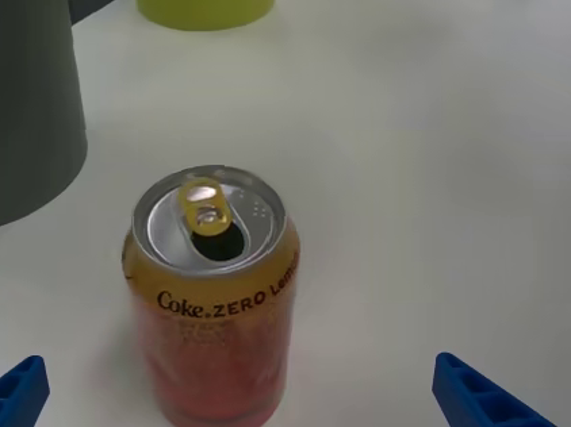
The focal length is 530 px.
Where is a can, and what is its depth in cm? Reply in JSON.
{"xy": [211, 277], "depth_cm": 17.3}
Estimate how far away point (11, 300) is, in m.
0.32
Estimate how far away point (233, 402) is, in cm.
22.3
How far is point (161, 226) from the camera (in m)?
0.19
